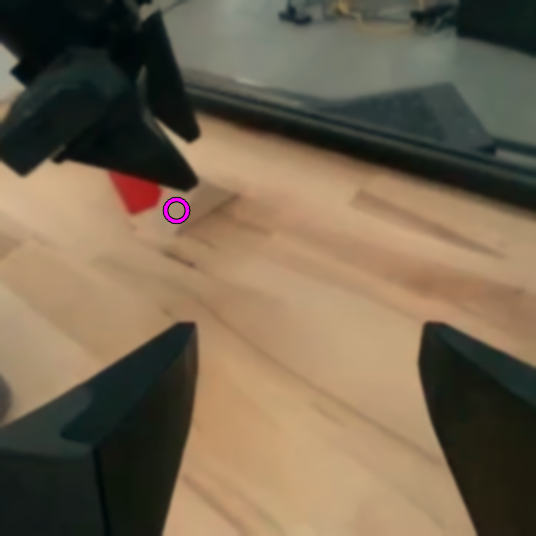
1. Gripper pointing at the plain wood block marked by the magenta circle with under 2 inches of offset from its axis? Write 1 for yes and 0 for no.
0
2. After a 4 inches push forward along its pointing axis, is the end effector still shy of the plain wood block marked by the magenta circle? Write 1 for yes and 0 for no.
1
